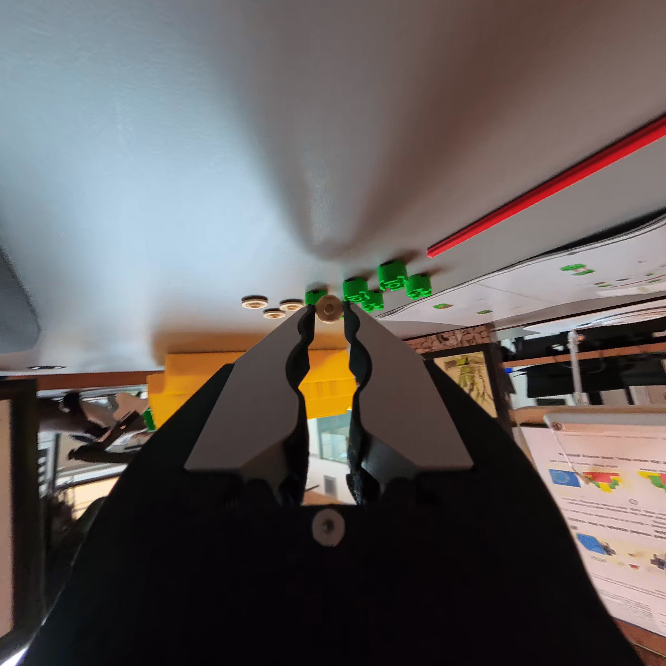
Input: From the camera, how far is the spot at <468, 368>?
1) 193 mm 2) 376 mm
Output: 2
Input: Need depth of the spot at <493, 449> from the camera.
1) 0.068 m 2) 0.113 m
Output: 1
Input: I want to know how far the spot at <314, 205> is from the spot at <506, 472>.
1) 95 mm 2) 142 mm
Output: 1
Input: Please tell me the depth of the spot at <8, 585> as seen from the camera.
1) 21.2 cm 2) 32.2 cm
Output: 2
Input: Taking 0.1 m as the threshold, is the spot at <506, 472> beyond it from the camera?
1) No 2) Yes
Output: 1
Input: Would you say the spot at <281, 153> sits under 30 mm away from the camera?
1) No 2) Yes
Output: 1
